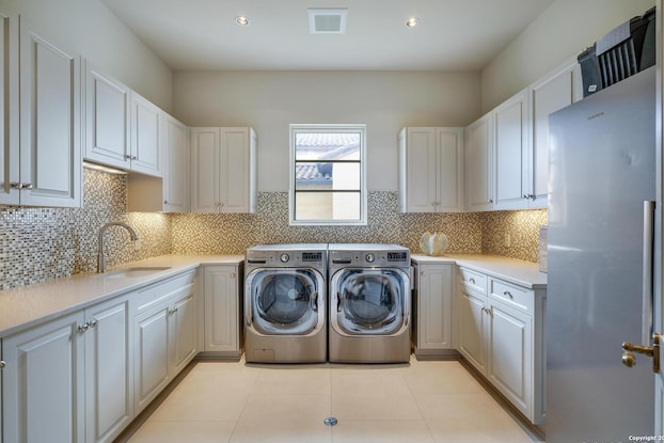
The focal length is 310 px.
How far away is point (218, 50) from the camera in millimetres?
2921

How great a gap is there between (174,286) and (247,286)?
59cm

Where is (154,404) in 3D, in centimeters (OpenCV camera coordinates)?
(-122, 125, 215)

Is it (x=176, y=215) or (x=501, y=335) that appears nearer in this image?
(x=501, y=335)

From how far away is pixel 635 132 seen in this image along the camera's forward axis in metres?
0.99

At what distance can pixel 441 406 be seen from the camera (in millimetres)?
2136

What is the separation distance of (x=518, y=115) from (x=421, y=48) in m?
1.16

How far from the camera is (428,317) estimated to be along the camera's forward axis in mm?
2783

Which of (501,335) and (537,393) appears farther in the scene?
(501,335)

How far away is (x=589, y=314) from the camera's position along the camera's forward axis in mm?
1170

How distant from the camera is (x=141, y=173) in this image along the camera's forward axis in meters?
2.39

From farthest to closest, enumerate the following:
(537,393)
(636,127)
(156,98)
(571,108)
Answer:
(156,98) > (537,393) > (571,108) > (636,127)

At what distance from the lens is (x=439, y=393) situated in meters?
2.29

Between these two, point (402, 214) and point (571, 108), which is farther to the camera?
point (402, 214)

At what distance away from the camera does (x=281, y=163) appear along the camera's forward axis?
3.38 m

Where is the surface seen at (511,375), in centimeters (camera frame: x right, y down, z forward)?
(112, 96, 196)

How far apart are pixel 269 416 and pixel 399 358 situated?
3.97 ft

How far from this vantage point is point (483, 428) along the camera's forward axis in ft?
6.27

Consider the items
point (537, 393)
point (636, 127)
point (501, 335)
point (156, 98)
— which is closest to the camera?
point (636, 127)

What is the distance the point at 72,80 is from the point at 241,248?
2015 millimetres

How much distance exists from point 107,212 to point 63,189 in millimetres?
871

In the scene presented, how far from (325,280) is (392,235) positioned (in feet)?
3.35

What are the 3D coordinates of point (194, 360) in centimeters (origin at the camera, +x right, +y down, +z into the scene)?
(-121, 123, 277)
